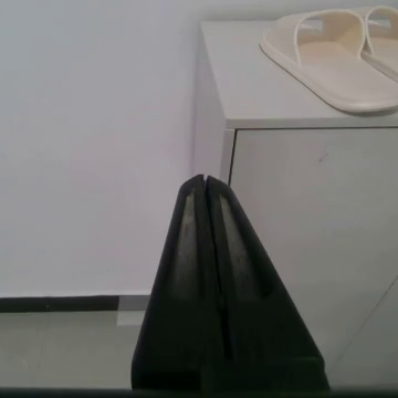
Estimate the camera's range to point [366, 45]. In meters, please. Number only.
0.34
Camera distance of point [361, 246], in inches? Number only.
16
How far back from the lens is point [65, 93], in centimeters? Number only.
51
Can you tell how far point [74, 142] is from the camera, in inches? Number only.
22
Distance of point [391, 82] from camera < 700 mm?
yes
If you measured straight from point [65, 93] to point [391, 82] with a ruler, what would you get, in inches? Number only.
16
